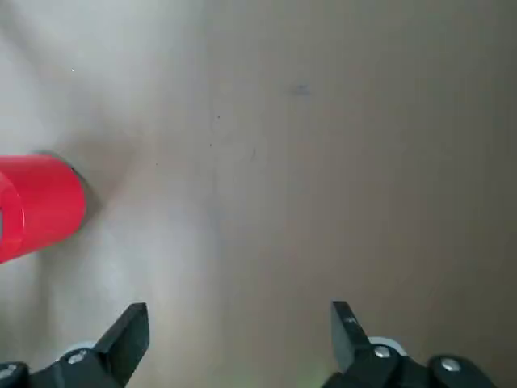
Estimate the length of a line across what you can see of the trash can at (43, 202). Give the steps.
True size ≈ 17.5 cm
Edges: (43, 154), (43, 247)
Size in pixels = 247 - 154 = 93 px
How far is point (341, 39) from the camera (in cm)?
57.4
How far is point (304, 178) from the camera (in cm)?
61.2
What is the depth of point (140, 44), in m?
0.593
